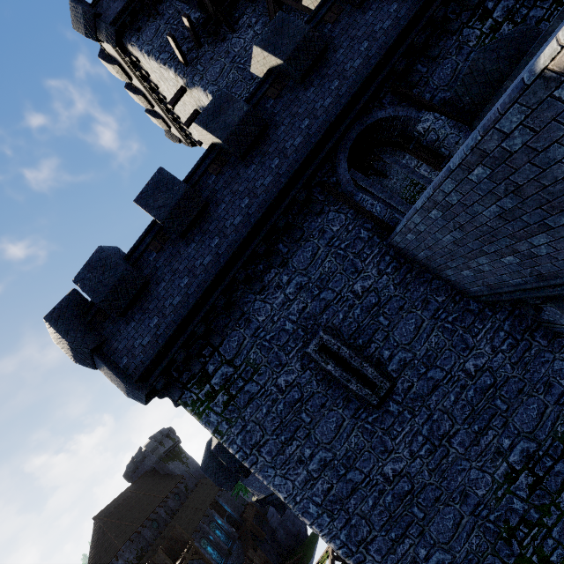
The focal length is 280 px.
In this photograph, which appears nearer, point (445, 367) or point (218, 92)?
point (445, 367)

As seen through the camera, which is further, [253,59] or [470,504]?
[253,59]

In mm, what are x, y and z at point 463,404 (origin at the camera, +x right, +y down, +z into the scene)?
(4774, 3241, 7434)

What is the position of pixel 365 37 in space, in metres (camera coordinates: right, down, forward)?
(2.55, -7.49, 8.63)

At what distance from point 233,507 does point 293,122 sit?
185ft

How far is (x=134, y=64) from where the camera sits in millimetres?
17859

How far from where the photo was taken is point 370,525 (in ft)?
24.2

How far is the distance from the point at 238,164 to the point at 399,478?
993cm

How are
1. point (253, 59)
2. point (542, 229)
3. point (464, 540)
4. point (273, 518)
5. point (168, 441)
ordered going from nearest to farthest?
point (542, 229) → point (464, 540) → point (253, 59) → point (273, 518) → point (168, 441)

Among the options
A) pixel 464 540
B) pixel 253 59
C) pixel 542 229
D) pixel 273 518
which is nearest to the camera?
pixel 542 229

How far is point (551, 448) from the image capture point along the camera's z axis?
23.1 feet

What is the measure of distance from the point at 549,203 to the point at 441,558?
870 cm

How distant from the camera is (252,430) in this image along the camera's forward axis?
8.10 meters

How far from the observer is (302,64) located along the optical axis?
332 inches

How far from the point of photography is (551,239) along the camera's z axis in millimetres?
3988

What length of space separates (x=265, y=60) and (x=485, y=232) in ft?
27.2

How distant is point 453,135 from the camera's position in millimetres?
8219

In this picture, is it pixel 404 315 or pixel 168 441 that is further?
pixel 168 441

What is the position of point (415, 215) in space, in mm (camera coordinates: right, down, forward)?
(2744, -1368, 5797)

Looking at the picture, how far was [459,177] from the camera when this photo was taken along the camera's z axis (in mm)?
4109

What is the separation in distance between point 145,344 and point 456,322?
349 inches

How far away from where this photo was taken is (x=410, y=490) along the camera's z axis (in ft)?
24.1

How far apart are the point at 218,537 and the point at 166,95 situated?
52.8 meters
